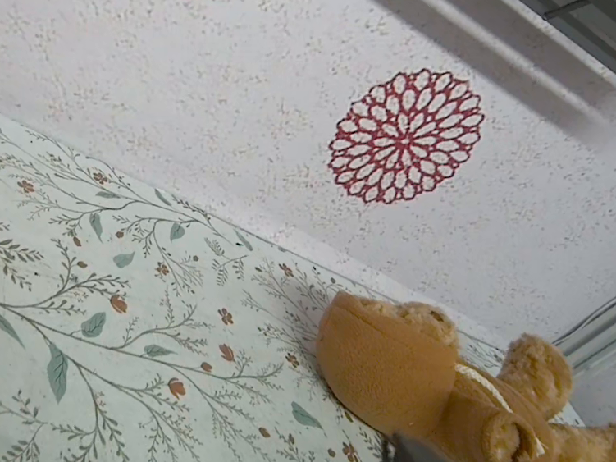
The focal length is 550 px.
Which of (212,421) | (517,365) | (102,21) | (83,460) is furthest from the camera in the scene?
(517,365)

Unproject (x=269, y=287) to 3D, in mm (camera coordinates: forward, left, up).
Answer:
(582, 45, -52)

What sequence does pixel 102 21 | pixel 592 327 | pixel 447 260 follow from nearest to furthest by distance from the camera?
pixel 102 21
pixel 447 260
pixel 592 327

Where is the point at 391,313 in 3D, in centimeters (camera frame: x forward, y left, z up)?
(54.2, -6.4, -6.5)

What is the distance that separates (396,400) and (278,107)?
0.277 metres

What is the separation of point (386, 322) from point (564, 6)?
27.1 cm

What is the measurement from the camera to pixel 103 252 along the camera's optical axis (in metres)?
0.441

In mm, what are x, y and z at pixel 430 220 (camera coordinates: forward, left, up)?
(764, -137, 17)

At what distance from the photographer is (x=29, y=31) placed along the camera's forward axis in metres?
0.441

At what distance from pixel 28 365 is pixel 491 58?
529 mm

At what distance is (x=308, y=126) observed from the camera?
2.012 ft

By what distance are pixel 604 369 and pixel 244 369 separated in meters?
0.689

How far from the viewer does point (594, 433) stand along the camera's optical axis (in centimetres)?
61.2

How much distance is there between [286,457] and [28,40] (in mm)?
395

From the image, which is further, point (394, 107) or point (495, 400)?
point (394, 107)

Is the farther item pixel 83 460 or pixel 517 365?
pixel 517 365

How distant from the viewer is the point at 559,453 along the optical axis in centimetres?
57.5

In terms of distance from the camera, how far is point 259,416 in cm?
45.5

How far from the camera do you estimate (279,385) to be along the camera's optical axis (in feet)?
1.623

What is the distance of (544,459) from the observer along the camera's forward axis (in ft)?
1.792

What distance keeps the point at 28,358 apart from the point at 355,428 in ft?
0.978

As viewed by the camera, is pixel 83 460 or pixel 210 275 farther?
pixel 210 275

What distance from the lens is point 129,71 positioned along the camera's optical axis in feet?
1.639
